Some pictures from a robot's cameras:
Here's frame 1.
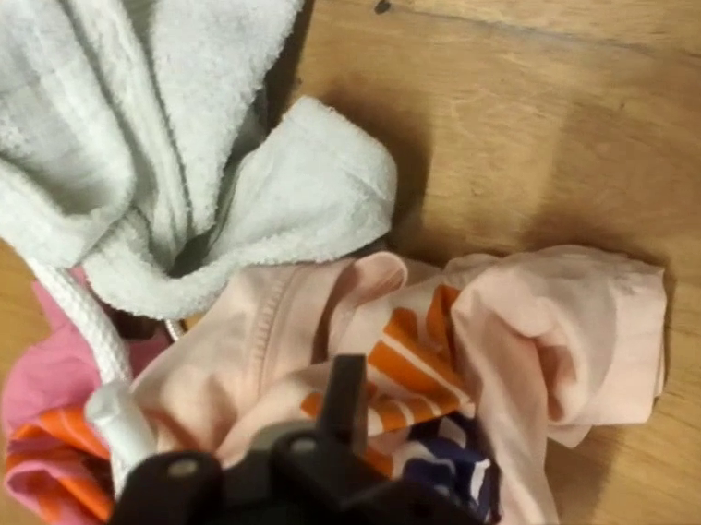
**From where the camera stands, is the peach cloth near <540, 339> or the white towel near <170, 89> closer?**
The peach cloth.

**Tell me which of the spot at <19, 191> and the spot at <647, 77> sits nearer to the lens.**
The spot at <647, 77>.

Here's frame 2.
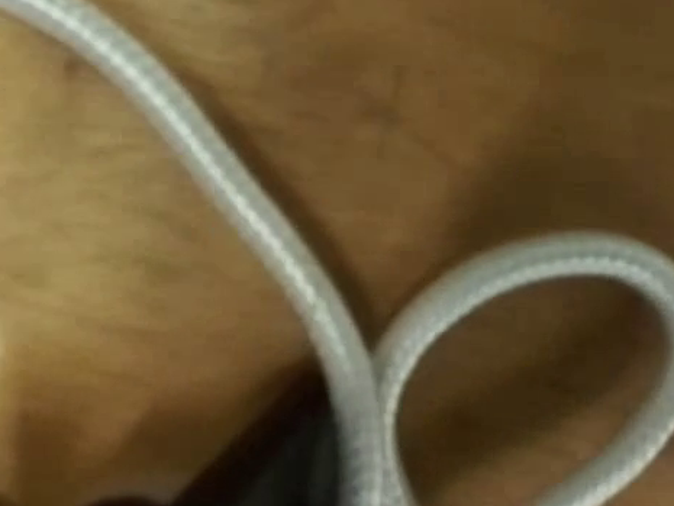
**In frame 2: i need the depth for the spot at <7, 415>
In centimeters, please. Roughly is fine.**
15cm.

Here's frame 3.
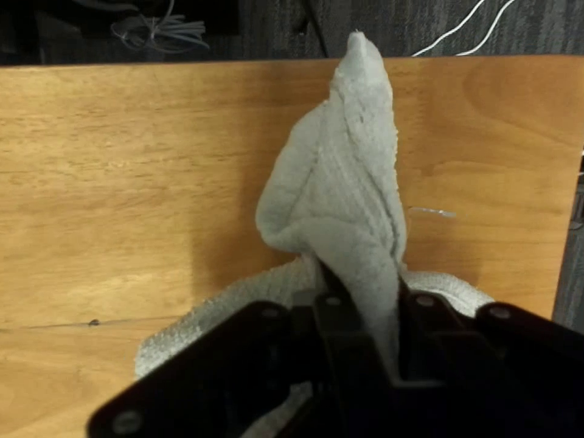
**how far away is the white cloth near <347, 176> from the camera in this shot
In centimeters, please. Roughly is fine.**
17cm.

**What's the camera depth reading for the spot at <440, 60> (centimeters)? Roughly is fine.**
25cm.

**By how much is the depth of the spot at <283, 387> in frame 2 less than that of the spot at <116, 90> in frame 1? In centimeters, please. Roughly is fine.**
12cm.

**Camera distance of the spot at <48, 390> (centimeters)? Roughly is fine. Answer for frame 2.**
15cm.

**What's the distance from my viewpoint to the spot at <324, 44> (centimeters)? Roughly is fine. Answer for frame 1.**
27cm.

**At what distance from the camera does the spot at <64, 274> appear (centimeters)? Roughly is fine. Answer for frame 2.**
15cm.

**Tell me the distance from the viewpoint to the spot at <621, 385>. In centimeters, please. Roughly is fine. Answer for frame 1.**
23cm.

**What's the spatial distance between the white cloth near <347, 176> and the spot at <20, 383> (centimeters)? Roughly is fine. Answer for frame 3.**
24cm.

